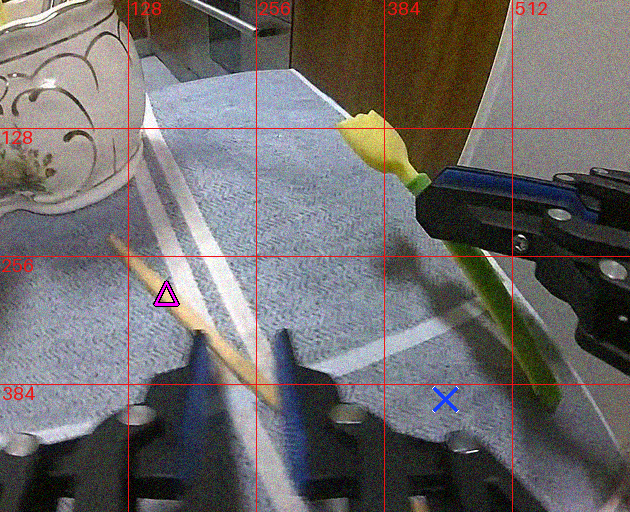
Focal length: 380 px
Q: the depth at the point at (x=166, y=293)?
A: 13.8 centimetres.
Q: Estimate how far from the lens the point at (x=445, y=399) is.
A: 12.6 centimetres.
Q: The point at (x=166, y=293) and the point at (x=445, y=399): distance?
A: 11.2 centimetres.
